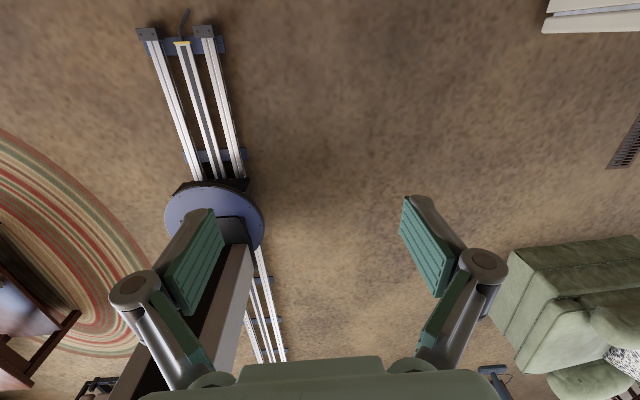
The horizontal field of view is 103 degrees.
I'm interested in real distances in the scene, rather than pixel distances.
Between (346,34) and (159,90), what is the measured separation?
2.611 ft

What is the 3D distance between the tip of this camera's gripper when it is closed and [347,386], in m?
0.092

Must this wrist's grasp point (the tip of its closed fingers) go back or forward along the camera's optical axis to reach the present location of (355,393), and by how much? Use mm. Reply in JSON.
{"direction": "back", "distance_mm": 89}

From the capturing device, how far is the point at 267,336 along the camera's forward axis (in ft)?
6.605

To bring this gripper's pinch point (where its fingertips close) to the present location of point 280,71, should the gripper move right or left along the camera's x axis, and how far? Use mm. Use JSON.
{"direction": "left", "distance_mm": 157}

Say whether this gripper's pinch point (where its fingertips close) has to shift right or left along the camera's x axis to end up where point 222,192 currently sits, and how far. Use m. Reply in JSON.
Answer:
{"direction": "left", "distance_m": 0.400}

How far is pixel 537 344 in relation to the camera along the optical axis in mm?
1481

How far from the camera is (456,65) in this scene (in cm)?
106.1

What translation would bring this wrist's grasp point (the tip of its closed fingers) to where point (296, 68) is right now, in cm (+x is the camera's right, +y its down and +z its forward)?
(-9.1, -54.8, 90.3)

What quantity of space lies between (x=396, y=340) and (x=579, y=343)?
3.862 ft

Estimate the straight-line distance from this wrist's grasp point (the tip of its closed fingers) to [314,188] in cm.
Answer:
121.0

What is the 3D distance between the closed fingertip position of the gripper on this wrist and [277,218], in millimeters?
1325

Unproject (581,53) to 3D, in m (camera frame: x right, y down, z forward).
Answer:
(1.090, -0.611, 1.060)

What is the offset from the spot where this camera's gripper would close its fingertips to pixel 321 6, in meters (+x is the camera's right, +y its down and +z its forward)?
(0.010, -0.722, 0.798)

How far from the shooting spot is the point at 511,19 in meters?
0.984

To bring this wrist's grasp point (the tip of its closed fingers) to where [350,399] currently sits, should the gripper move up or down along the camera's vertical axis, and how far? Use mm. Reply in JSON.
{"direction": "down", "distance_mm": 26}

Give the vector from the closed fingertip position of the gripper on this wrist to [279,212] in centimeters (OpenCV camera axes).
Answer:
(-22.1, 5.9, 127.9)

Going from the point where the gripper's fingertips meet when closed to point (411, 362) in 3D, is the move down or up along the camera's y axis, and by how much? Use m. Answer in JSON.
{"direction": "down", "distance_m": 0.030}

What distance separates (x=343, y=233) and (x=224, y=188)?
2.465ft

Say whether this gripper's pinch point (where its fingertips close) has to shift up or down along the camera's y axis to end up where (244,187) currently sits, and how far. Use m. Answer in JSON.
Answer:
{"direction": "up", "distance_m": 0.066}
